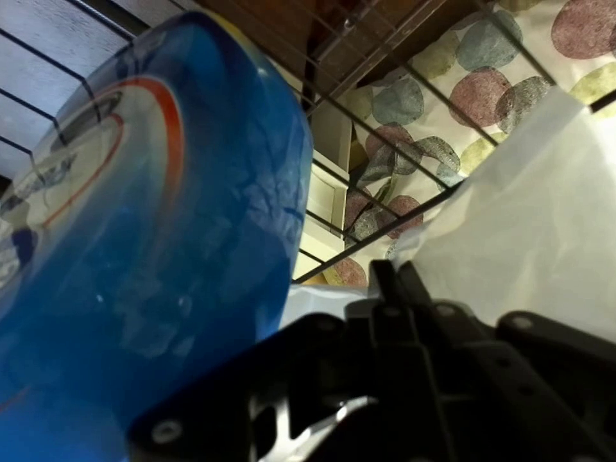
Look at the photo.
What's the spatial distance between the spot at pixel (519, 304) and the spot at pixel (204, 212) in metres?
0.128
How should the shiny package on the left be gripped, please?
Gently, without piercing the wrapping.
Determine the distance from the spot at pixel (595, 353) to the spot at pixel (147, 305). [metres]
0.101
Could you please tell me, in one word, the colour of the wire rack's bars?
Black
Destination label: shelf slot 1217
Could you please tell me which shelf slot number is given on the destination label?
The destination label gives shelf slot 1217.
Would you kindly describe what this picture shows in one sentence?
A close-up view shows a shiny blue package and a white sheet-like item by a dark wire rack, with a dotted patterned surface beyond and a black gripper at the bottom.
